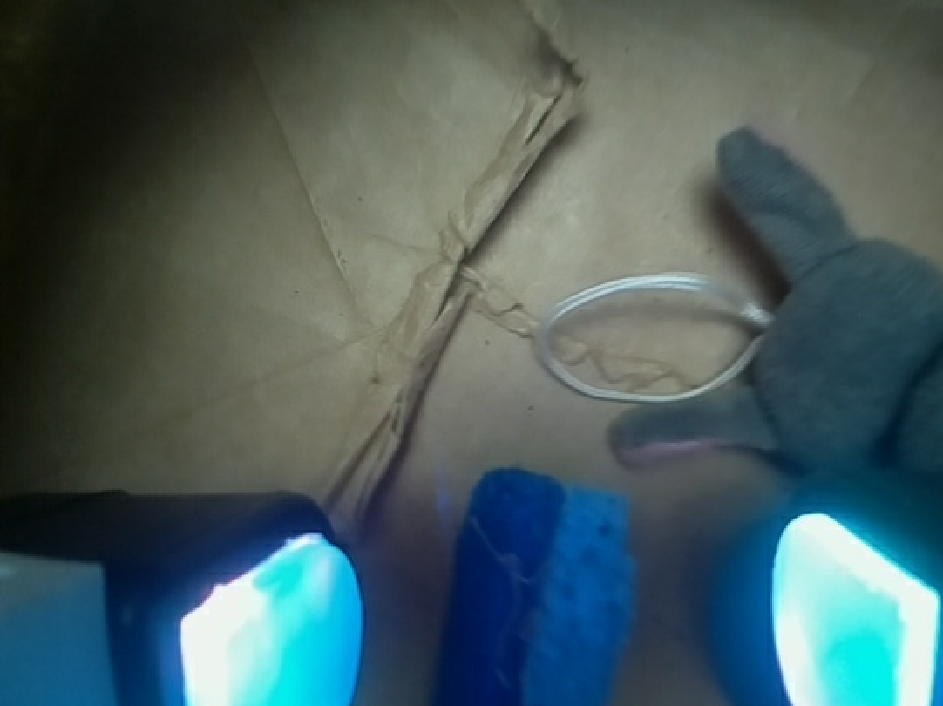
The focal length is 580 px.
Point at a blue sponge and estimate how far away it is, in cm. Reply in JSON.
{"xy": [532, 600], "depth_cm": 8.0}
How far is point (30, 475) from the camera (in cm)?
10.3
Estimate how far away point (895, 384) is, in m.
0.077
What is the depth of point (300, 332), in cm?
10.3
